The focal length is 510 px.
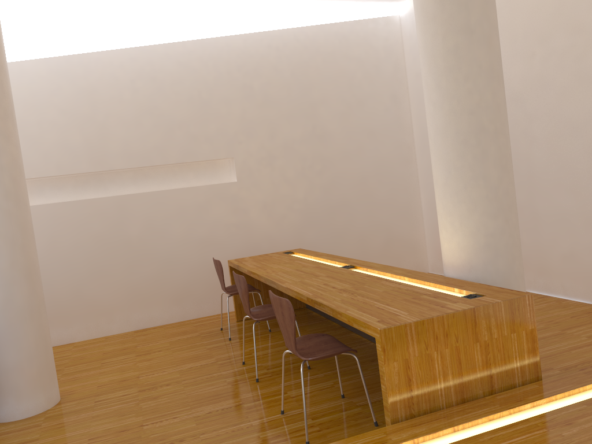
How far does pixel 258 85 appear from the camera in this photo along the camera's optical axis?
559cm

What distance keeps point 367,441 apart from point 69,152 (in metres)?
4.24

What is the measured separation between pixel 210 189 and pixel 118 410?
276cm

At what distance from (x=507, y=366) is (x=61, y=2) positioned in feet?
15.9

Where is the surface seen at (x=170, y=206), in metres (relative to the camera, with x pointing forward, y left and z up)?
(5.31, 1.30, 0.16)

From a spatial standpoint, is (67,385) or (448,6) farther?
(67,385)

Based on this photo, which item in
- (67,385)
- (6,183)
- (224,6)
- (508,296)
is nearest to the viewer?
(508,296)

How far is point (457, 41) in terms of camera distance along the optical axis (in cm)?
266

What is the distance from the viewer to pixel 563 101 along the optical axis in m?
4.08

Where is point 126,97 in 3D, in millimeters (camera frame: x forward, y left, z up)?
(5165, 1709, 1249)

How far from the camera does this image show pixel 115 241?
515 cm

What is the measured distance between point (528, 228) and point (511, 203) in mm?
2127

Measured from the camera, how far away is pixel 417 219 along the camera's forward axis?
623 cm

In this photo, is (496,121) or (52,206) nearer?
(496,121)

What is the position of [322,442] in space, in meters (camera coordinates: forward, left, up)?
(2.41, -0.13, -1.04)

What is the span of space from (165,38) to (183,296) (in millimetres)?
2716

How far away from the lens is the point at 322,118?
19.1ft

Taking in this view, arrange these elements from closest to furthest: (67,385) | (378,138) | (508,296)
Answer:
(508,296)
(67,385)
(378,138)

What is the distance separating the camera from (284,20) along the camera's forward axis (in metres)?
5.80

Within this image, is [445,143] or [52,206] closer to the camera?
[445,143]

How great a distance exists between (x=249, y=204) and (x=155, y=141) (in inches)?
46.0

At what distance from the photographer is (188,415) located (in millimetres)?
2928

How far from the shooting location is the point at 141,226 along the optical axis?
5.23 meters
